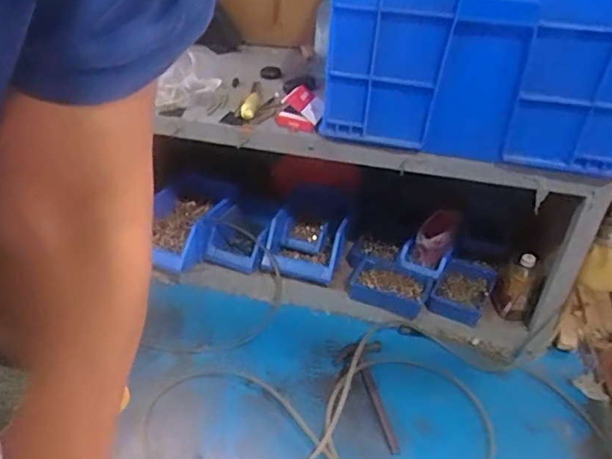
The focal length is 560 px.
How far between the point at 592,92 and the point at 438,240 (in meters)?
0.53

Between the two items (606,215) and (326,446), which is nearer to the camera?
(326,446)

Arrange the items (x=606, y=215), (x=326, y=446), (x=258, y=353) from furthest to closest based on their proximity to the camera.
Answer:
(x=258, y=353) > (x=606, y=215) > (x=326, y=446)

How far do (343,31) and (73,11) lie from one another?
0.99 meters

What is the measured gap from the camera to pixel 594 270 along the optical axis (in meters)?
1.33

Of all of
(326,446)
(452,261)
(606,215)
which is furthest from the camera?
(452,261)

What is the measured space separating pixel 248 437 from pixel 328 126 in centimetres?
69.3

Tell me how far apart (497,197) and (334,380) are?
0.57 m

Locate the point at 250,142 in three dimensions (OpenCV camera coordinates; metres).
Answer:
(-0.127, -0.192, 1.267)

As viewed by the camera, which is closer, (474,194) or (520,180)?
(520,180)

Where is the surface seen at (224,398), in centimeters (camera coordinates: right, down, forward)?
(-18.8, 38.9, 124.7)

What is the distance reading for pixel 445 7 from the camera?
1068 millimetres

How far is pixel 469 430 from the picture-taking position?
3.963 feet

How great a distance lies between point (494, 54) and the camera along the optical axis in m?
1.13

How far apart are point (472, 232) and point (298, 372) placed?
0.61 metres

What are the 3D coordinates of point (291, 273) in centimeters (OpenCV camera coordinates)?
(-4.1, 12.4, 153.3)

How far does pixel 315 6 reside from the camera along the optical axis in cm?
155.6

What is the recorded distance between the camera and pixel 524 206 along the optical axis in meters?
1.29

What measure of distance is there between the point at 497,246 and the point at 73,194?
138.4 cm

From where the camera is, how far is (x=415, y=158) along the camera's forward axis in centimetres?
122.8

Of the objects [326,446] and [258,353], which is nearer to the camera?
[326,446]

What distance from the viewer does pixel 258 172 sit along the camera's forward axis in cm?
174.4

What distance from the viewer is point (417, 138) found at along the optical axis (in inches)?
47.15
